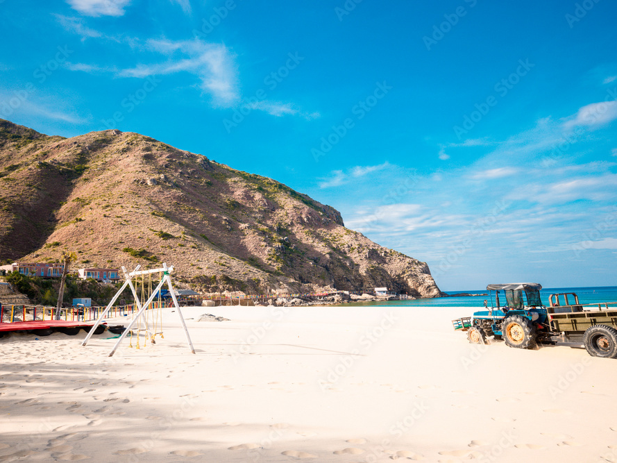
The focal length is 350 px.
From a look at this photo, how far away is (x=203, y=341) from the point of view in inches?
546

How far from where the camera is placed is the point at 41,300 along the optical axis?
3765 cm

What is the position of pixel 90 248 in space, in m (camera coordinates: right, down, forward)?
(-41.64, 3.24, 66.92)

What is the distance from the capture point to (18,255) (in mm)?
66339

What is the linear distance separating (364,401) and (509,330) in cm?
778

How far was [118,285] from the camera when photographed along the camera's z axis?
53643mm

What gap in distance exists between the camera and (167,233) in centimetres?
7479

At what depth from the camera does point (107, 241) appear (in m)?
68.7

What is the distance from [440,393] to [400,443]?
2.40 meters

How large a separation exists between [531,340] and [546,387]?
184 inches

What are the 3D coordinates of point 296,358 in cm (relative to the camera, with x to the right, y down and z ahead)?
(-34, 356, 989)

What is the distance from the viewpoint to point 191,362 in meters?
9.26

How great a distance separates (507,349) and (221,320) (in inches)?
764

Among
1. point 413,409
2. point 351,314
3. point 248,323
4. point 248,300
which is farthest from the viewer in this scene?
point 248,300

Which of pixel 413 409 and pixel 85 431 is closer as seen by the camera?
pixel 85 431

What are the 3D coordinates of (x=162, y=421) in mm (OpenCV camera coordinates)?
(-1940, 2522, 4671)

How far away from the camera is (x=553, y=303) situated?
11.6 metres

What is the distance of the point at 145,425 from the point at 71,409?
152cm

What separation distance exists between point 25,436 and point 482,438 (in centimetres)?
531

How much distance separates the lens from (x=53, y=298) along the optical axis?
39335 millimetres

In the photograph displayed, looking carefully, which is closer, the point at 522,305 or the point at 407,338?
the point at 522,305

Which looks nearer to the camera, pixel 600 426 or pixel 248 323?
pixel 600 426

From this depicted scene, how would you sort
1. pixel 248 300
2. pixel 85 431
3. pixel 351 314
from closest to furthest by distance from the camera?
pixel 85 431 < pixel 351 314 < pixel 248 300
